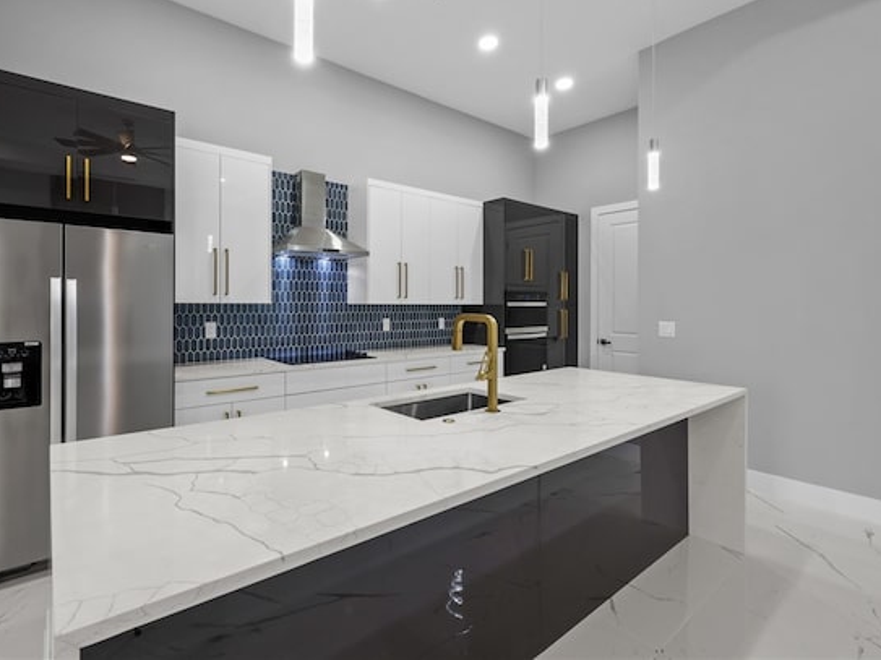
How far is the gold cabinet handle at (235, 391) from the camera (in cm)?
280.5
